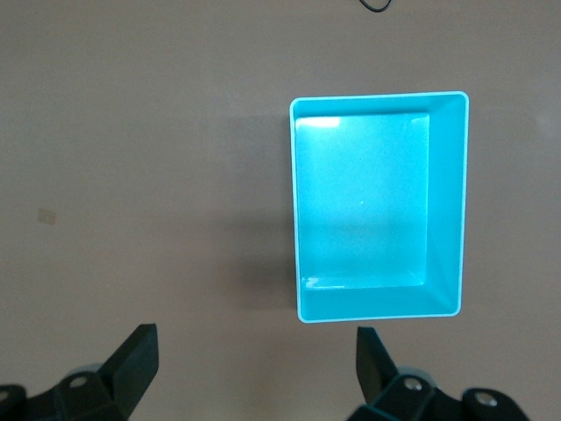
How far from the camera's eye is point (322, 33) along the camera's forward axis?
1.746 feet

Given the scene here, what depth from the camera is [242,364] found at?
2.013 ft

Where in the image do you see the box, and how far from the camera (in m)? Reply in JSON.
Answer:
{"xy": [447, 202], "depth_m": 0.507}

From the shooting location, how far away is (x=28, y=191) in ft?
1.864

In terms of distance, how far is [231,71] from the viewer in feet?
1.773

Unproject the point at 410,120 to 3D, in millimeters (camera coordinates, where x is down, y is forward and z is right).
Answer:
(-148, 548, 208)

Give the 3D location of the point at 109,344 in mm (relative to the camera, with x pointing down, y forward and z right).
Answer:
(239, 608, -314)

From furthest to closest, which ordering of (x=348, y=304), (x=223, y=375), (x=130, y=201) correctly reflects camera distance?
1. (x=223, y=375)
2. (x=130, y=201)
3. (x=348, y=304)

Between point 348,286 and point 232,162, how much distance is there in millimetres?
290

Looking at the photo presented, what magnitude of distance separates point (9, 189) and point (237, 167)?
0.388 meters

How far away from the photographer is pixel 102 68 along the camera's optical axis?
0.540 meters

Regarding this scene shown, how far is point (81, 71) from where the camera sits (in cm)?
54.0

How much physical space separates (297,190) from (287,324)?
24.0 centimetres

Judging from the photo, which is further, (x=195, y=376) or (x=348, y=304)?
(x=195, y=376)

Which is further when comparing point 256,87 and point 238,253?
point 238,253

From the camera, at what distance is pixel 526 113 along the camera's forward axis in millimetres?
549

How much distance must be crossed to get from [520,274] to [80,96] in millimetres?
803

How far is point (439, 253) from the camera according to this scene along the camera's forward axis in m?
0.534
